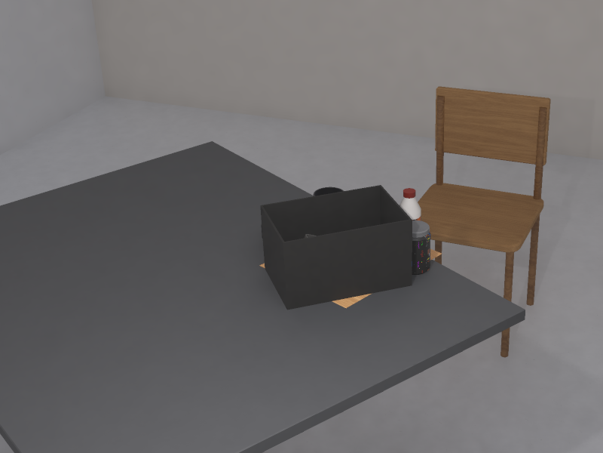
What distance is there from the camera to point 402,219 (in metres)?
2.279

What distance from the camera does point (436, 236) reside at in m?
3.509

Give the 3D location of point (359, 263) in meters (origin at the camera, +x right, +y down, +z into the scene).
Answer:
(0.131, 0.084, 2.239)

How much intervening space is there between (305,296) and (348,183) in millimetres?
2816

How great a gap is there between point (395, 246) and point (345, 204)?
0.204m

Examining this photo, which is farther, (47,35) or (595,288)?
(47,35)

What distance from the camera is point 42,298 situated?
2.332m

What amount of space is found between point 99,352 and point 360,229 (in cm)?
62.2

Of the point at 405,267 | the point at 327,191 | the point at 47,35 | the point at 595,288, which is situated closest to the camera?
the point at 405,267

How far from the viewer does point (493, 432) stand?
3245 millimetres

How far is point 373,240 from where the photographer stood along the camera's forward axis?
2.222 m

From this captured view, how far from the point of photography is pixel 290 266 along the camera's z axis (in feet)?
7.184

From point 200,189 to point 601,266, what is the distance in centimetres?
204.7

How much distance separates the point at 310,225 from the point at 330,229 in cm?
5.5

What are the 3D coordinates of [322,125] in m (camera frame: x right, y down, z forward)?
(0.123, -0.578, 5.732)

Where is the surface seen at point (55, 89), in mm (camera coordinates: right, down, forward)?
(-1458, -811, 5908)

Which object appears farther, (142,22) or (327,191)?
(142,22)

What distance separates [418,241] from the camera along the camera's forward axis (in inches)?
90.57

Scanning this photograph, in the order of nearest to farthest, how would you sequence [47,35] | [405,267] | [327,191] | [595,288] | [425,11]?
[405,267] → [327,191] → [595,288] → [425,11] → [47,35]

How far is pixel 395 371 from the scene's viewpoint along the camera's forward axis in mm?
2011

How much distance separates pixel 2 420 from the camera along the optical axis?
6.326ft

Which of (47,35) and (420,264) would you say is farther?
(47,35)

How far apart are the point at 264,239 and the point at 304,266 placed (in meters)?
0.183
